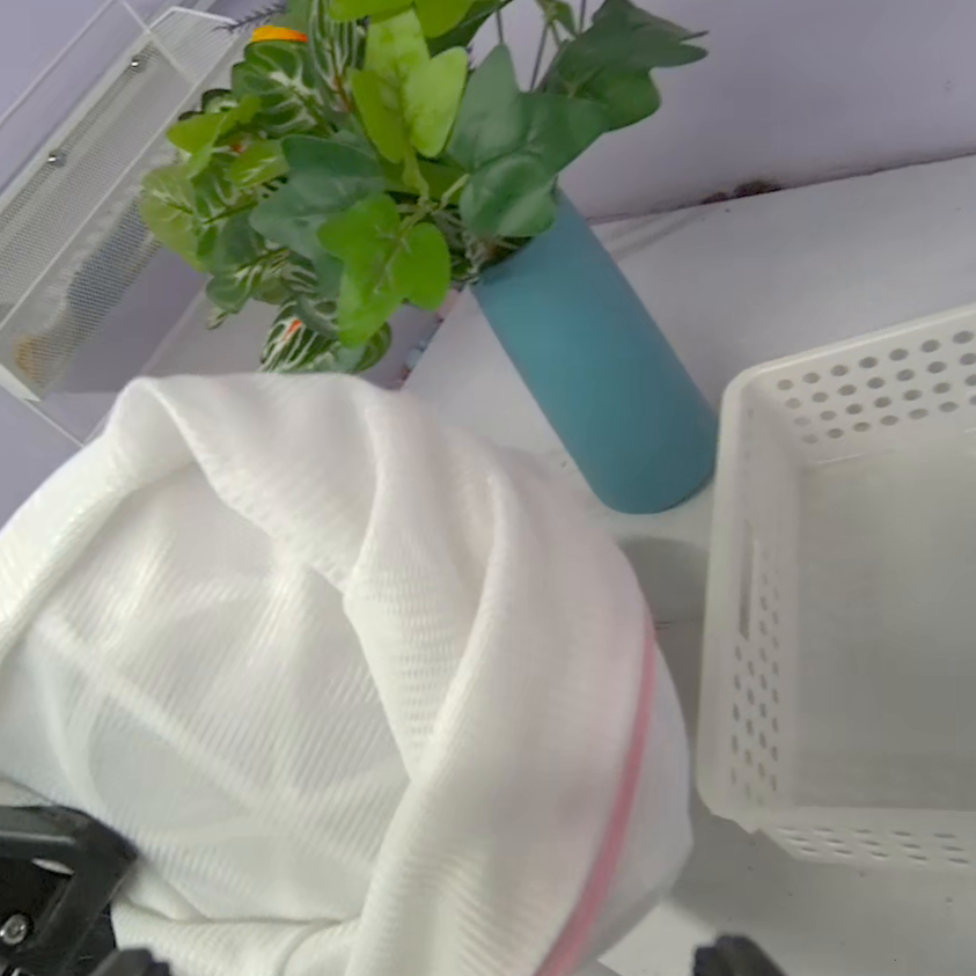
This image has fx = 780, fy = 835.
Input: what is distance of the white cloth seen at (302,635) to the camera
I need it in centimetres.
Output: 14.4 cm
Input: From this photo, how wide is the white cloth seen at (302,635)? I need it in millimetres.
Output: 121 mm
